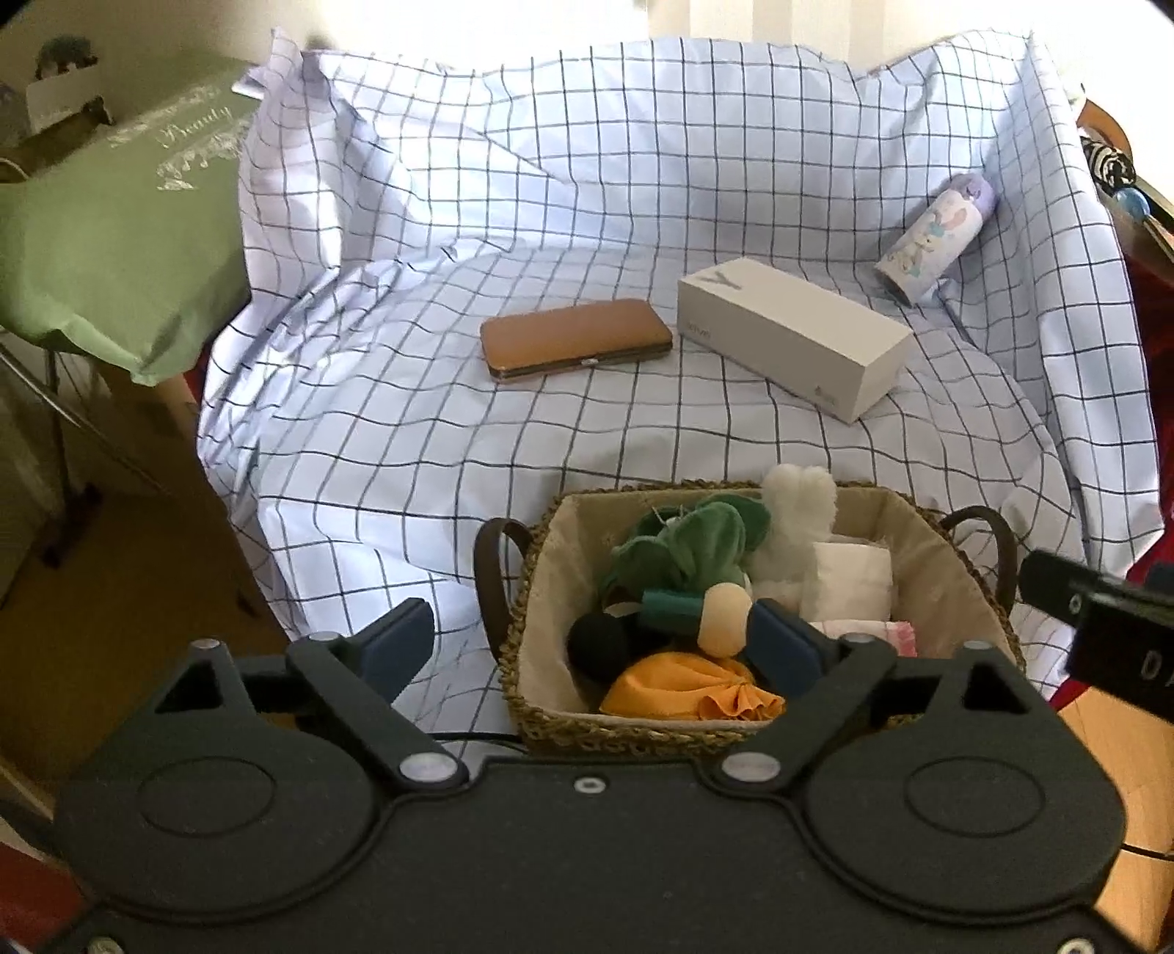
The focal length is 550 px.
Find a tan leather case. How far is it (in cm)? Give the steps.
Pixel: (577, 348)
Endpoints: (483, 352), (665, 323)
Apparent size = sqrt((665 - 483)^2 + (352 - 323)^2) = 184 px
Actual size: about 14.8 cm
Depth = focal length * actual size / apparent size = 550 * 14.8 / 184 = 44.2 cm
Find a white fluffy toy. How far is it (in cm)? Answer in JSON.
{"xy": [797, 506], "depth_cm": 30.3}
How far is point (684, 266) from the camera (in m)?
0.564
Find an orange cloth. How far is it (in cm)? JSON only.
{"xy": [682, 687], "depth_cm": 23.6}
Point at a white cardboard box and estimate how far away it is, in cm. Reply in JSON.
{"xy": [792, 344], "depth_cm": 36.8}
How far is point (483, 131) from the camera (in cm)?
53.1
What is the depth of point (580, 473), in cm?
34.0
